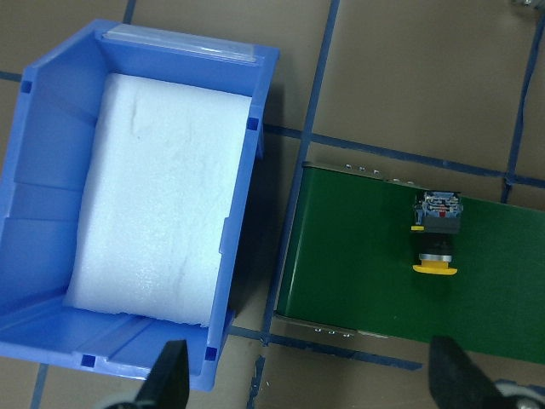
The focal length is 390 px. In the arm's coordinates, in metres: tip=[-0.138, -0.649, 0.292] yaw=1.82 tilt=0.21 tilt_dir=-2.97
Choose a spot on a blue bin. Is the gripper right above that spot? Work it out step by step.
Blue bin: pixel (46, 165)
Where the gripper would land: (286, 287)
Error right in the picture: about -0.218 m
Error up in the picture: about 0.116 m
Picture right, in the arm's axes = (cos(yaw), sin(yaw)) = (cos(1.82), sin(1.82)) = (-0.247, 0.969)
Picture up, in the arm's axes = (-sin(yaw), cos(yaw)) = (-0.969, -0.247)
Move = error right * picture right + error up * picture up = -0.218 * (-0.247, 0.969) + 0.116 * (-0.969, -0.247) = (-0.059, -0.240) m
Goal = tip + move = (-0.138, -0.649) + (-0.059, -0.240) = (-0.197, -0.889) m
Distance to move = sqrt((-0.059)^2 + (-0.240)^2) = 0.247 m
Lined up (within 0.02 m)? 0.247 >= 0.02, so no
